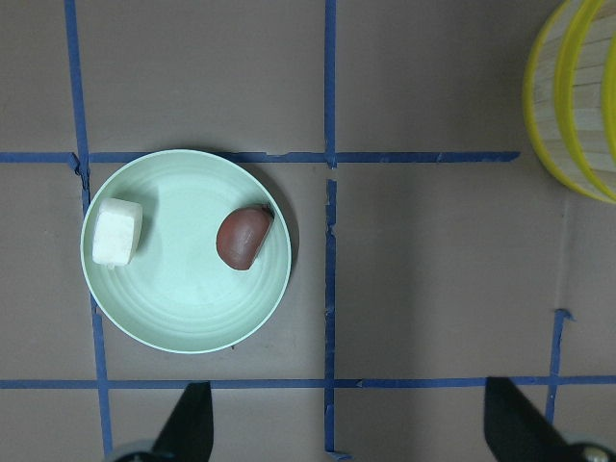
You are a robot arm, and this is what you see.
Depth estimate for the spot at [431, 434], please. In cm, please. Round it.
49
I need the actual distance from the spot at [431, 434] to the spot at [285, 407], not the on-screen one. In cm, please. Round it.
16
Say whether the spot at [285, 407] is located less than 81 centimeters from the camera that shot this.
yes
